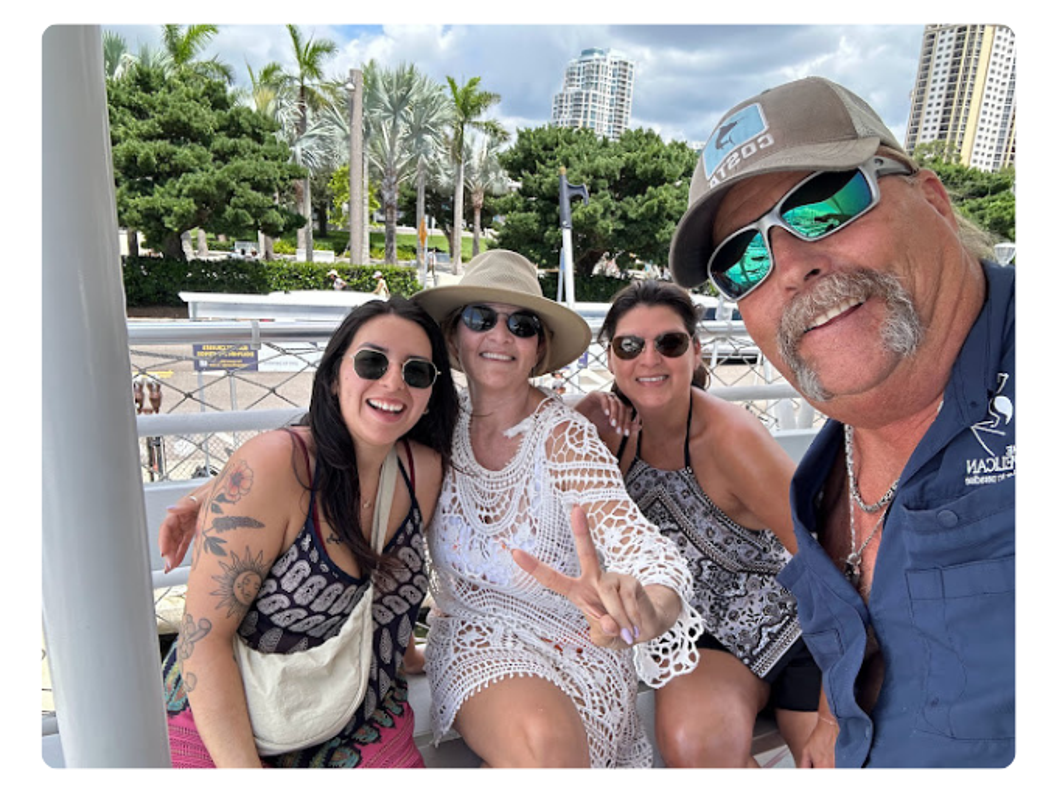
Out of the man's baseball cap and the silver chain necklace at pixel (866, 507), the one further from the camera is the silver chain necklace.
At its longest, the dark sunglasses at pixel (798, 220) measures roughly 169 mm.
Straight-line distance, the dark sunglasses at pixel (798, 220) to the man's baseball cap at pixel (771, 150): 57 mm.
